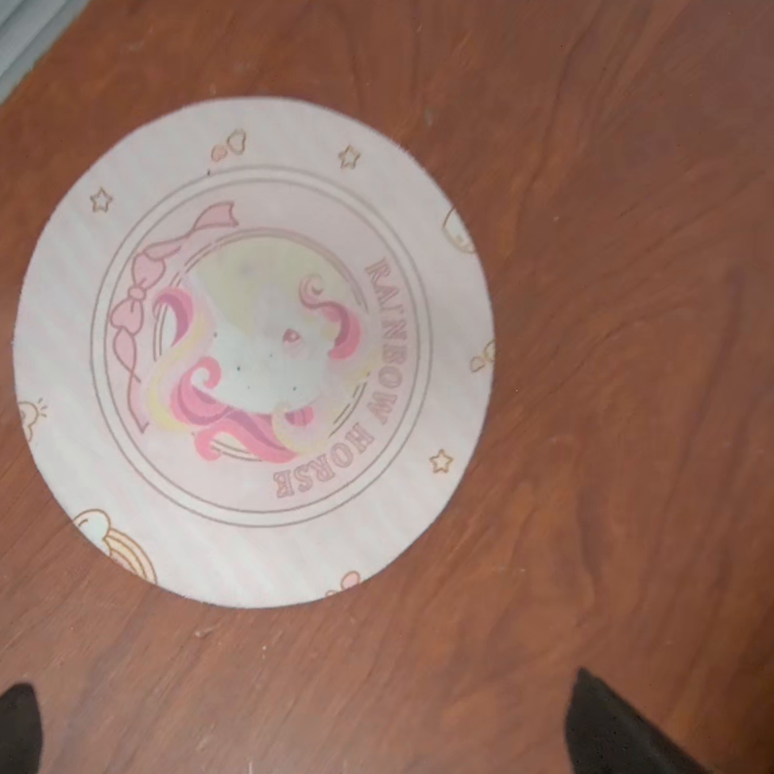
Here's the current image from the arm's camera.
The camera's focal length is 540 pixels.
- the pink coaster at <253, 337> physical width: 0.18 m.
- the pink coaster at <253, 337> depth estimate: 0.20 m.
